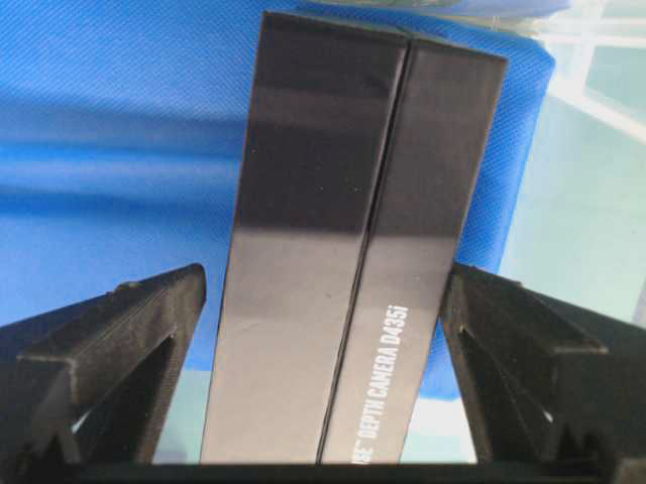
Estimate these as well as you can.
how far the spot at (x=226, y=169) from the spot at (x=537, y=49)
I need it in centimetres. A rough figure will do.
11 centimeters
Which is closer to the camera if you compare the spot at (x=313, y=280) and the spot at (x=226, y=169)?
the spot at (x=313, y=280)
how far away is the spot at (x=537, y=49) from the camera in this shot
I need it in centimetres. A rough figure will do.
22 centimeters
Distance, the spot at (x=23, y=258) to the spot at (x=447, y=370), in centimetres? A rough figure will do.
17 centimeters
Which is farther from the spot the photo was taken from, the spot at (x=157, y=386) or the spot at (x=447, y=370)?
the spot at (x=447, y=370)
